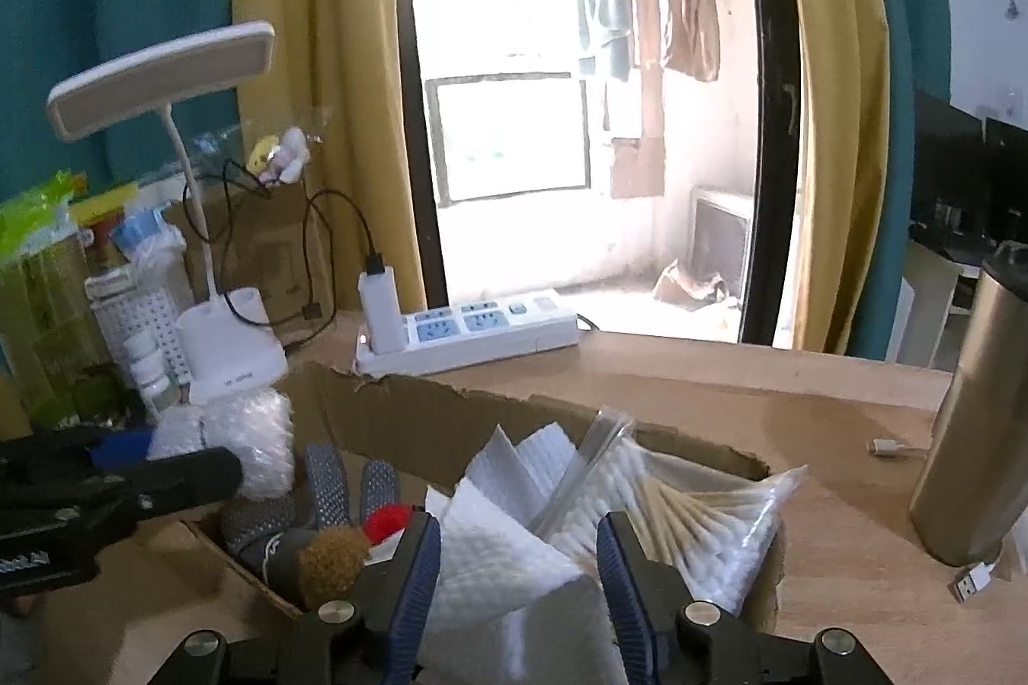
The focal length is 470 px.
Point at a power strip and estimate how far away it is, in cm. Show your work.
Pixel: (471, 333)
Opposite edges: (355, 357), (575, 312)
Apparent span = √((575 − 355)² + (357 − 312)²) = 225 px
Physical span ≈ 18.8 cm
Depth = focal length × physical span ÷ apparent span = 470 × 18.8 ÷ 225 = 39.3 cm
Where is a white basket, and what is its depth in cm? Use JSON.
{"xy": [158, 308], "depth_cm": 35.1}
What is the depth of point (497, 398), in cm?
21.7
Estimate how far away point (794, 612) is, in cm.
17.7
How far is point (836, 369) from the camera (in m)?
0.34
